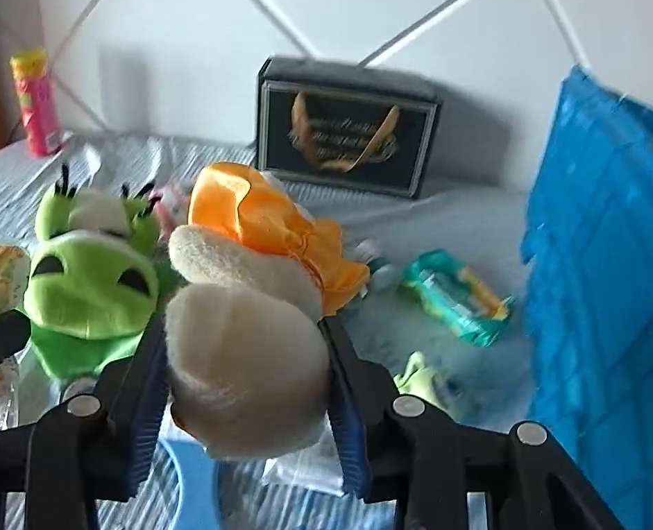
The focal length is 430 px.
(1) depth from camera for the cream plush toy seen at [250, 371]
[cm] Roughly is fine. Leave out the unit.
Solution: 9
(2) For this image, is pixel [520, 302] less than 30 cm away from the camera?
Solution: No
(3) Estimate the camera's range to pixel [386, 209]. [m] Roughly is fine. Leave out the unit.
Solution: 0.65
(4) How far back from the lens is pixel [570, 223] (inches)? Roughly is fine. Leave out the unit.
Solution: 14
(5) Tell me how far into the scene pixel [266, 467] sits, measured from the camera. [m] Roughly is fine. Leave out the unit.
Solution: 0.33
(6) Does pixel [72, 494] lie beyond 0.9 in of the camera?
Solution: Yes
